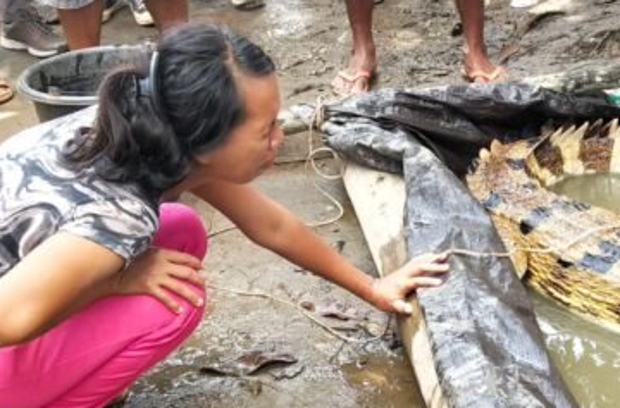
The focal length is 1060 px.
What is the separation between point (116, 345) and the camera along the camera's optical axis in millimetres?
2521

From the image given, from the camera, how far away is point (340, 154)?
364 cm

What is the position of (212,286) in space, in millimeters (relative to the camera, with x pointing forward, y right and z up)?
(3409, -302, -262)

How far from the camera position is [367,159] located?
3511mm

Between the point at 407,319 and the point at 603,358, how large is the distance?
0.64m

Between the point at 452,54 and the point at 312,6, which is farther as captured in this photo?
the point at 312,6

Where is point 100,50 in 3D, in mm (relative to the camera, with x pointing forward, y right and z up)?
(4114, -770, 569)

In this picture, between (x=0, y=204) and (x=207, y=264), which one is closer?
(x=0, y=204)

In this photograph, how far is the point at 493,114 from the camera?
380cm

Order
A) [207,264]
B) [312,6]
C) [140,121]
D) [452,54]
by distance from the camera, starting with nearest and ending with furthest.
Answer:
[140,121] < [207,264] < [452,54] < [312,6]

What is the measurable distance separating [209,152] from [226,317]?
1.12 metres

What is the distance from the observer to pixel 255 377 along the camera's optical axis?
2967mm

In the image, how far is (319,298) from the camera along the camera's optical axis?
331cm

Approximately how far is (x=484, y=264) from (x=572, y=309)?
0.53 metres

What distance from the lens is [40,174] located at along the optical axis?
2.33 metres

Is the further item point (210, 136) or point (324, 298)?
point (324, 298)

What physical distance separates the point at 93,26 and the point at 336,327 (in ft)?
6.62

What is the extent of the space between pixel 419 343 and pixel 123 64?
1.00 meters

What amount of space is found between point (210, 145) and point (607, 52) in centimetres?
317

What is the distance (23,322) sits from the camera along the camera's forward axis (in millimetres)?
2194

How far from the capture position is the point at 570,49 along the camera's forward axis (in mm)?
4947

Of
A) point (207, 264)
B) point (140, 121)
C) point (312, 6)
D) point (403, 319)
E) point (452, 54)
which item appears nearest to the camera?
point (140, 121)

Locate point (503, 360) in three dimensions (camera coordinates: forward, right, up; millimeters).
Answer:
(2424, 449, -364)
